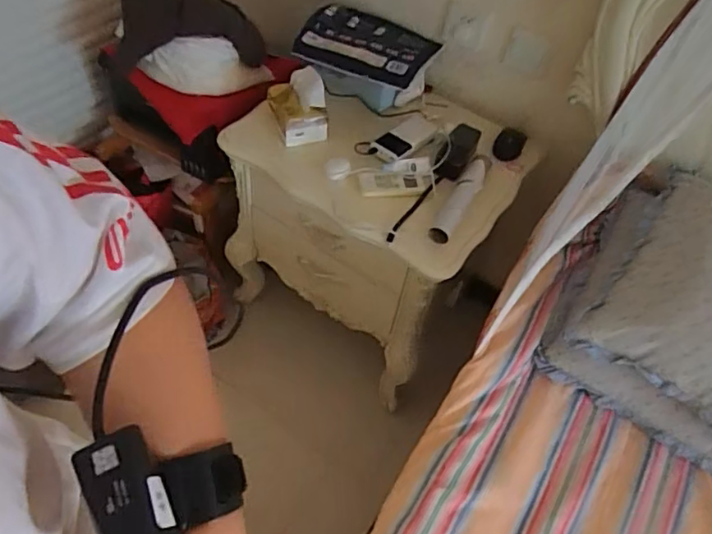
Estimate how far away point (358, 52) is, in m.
1.214
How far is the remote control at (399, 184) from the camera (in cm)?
112.5
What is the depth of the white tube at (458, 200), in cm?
111.8
